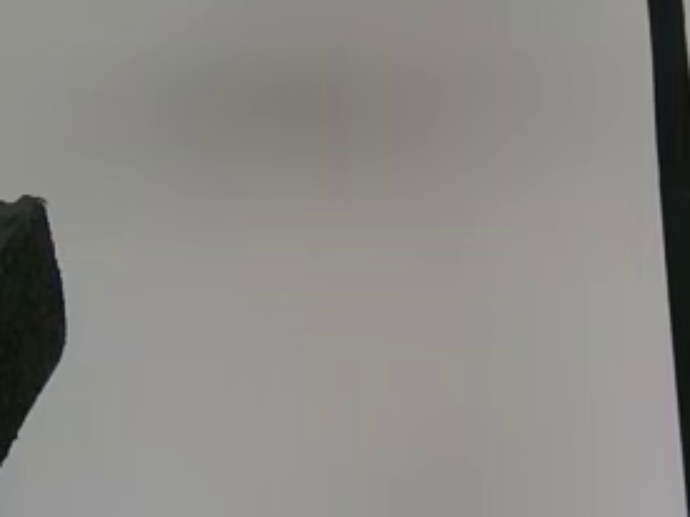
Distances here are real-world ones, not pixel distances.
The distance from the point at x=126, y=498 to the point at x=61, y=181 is 0.154 meters.
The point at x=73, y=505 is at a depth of 0.435 meters.
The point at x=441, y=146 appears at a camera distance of 0.475 meters.
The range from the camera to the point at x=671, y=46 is 0.481 meters.
